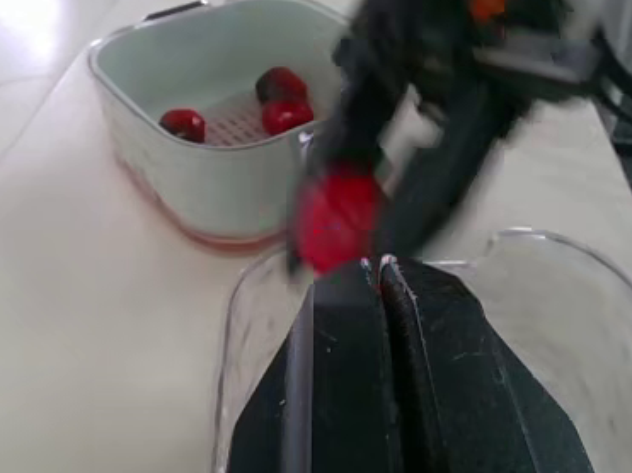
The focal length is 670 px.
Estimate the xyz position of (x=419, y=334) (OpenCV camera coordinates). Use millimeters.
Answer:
(11, 10, 70)

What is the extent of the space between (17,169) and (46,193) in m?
0.035

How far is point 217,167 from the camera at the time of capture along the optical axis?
31.0 centimetres

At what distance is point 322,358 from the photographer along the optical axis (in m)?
0.068

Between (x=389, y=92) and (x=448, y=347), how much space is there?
0.141m

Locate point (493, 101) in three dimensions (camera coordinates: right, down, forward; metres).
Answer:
(0.047, -0.036, 0.177)

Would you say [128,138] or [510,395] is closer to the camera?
[510,395]

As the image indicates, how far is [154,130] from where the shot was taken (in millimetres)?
311

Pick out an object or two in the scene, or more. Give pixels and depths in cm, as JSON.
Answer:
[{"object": "colander", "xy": [135, 58], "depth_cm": 39.7}]

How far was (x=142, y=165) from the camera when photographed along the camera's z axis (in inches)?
13.84

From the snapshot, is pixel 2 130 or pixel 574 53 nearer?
pixel 574 53

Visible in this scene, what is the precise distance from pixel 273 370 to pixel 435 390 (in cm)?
1.8

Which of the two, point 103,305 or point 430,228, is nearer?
point 430,228

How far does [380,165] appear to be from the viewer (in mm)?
206

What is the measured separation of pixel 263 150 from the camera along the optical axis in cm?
30.9

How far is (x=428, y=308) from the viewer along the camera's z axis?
0.073 meters

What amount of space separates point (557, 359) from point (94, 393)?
0.662ft

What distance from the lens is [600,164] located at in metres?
0.421
